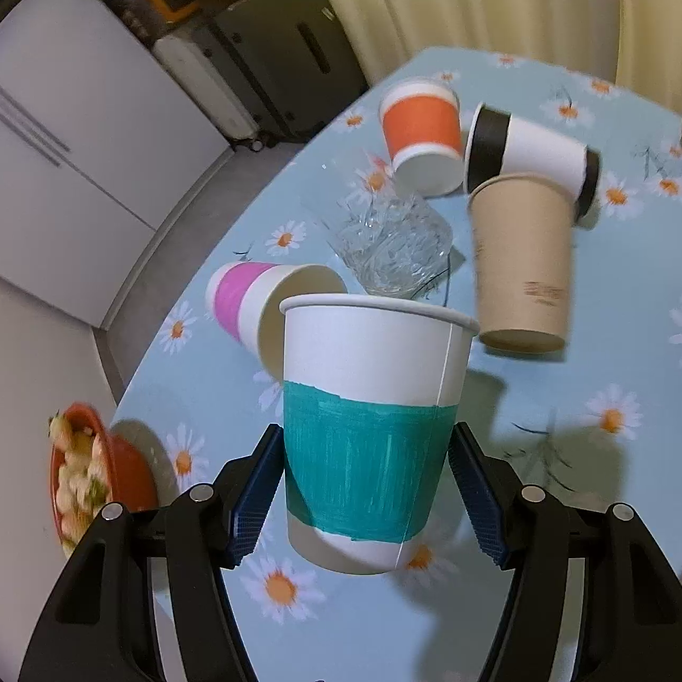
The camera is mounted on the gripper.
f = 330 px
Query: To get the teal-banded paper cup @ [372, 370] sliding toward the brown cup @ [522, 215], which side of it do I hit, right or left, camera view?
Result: left
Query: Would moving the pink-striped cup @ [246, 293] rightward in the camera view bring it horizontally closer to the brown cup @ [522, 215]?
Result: yes
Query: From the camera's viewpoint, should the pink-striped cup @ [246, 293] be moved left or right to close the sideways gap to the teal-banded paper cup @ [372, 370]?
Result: right
